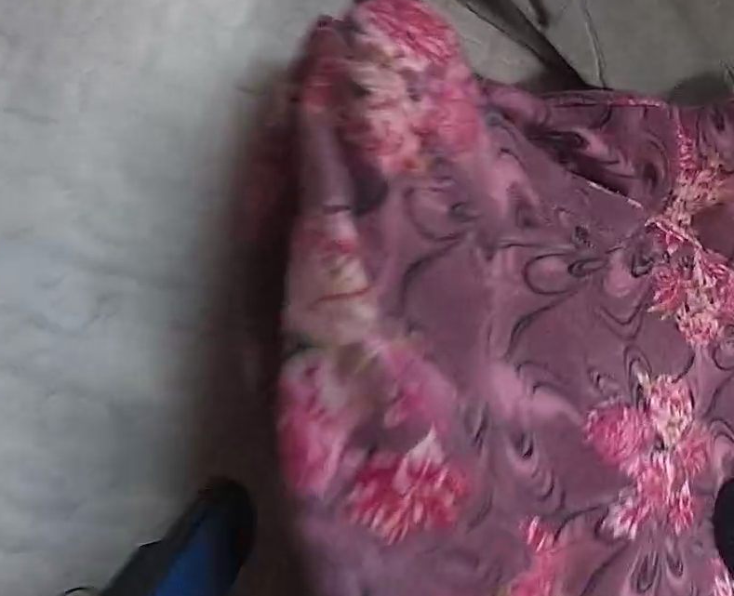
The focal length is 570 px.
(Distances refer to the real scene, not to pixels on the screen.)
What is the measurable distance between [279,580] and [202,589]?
0.158 ft

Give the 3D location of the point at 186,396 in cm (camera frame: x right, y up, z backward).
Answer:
(-4.3, -2.2, -12.8)

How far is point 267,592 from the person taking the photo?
0.129 meters

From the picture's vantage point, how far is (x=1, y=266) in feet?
0.364

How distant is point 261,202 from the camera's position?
0.138 metres

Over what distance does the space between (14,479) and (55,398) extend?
0.85 inches

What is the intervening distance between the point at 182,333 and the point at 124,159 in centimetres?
4.4

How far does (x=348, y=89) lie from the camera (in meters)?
0.117

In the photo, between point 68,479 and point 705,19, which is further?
point 705,19

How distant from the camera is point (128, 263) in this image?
126mm

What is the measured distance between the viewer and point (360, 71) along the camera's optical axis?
11.7cm

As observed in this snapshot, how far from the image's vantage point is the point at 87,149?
0.123m

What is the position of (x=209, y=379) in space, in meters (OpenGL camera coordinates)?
(-0.038, -0.019, -0.132)

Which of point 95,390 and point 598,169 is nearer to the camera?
point 95,390

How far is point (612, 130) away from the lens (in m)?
0.168

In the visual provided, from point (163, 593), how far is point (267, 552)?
0.058m

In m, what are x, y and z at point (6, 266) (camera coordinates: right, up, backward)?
(-0.084, 0.008, -0.112)

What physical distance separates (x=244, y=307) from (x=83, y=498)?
0.199ft

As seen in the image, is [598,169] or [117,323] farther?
[598,169]

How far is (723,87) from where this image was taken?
20.4 centimetres

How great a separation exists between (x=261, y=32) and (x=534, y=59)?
0.098 meters
